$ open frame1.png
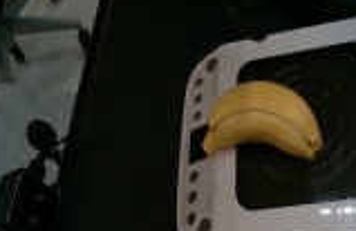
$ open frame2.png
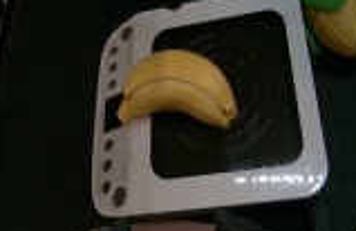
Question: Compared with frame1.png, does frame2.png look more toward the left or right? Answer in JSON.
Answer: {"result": "right"}

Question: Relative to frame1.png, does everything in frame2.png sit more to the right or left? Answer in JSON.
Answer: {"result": "left"}

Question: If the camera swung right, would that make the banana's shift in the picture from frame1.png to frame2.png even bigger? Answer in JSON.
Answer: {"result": "yes"}

